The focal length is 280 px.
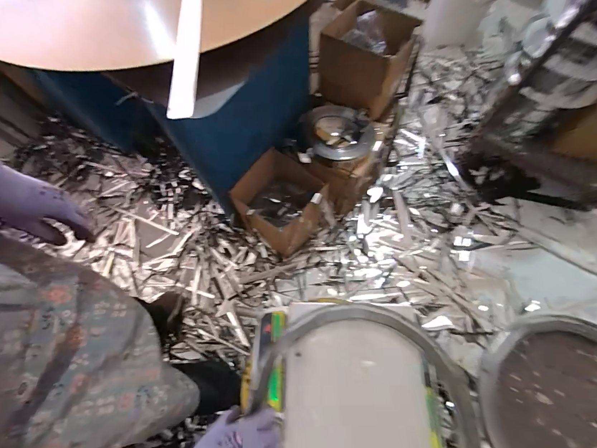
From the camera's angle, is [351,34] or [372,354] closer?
[372,354]

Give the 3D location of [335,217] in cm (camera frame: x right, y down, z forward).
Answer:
(15.7, -2.9, 116.3)

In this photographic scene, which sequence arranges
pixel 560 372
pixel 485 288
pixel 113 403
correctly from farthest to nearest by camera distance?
1. pixel 485 288
2. pixel 560 372
3. pixel 113 403

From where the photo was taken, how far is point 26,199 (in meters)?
0.37

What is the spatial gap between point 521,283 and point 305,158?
94.8 centimetres

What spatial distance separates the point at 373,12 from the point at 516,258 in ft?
3.44

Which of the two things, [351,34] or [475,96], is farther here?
[475,96]

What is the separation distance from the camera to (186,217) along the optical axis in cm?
118.8

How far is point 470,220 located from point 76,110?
5.922 feet

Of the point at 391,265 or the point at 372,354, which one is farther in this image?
the point at 391,265

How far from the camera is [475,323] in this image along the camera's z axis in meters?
0.97

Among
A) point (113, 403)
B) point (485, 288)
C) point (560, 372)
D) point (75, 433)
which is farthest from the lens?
point (485, 288)

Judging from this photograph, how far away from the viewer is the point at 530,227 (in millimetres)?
1159

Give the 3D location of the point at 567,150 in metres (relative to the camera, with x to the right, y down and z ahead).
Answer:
(1.036, -0.283, 1.064)

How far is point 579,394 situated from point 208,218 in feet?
3.87

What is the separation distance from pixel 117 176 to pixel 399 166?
1295 millimetres

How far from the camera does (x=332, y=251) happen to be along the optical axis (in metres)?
1.10

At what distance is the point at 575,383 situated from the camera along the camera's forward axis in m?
0.55

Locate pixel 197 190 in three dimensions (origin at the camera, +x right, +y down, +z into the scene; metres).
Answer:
(-0.452, -0.150, 1.235)

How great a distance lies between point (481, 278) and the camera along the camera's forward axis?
3.471 feet

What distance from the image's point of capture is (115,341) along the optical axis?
0.51 metres

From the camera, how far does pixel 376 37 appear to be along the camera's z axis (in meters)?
0.97

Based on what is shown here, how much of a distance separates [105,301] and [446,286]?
1.06m
